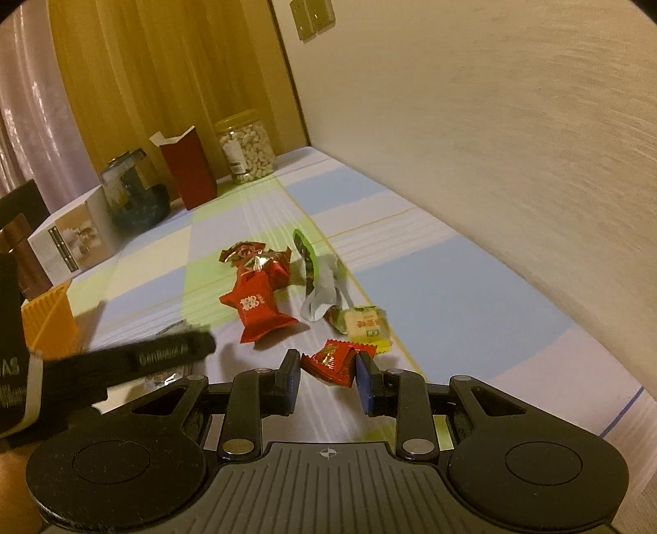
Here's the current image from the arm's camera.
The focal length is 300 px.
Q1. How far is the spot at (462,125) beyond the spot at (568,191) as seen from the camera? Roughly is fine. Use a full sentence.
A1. How much farther the spot at (462,125) is than the spot at (568,191) from the camera: 0.07 m.

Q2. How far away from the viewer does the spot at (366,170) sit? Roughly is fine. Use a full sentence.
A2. The estimated depth of the spot at (366,170) from the camera is 0.46 m.

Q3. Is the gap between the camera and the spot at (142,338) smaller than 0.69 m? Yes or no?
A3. Yes

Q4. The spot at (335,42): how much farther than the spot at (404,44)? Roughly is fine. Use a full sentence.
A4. The front-to-back separation from the spot at (404,44) back to the spot at (335,42) is 0.12 m.

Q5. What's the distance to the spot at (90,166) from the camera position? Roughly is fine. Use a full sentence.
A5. Measured from the camera, the spot at (90,166) is 1.12 m away.

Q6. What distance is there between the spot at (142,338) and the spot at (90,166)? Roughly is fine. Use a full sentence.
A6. The straight-line distance between the spot at (142,338) and the spot at (90,166) is 1.46 m.

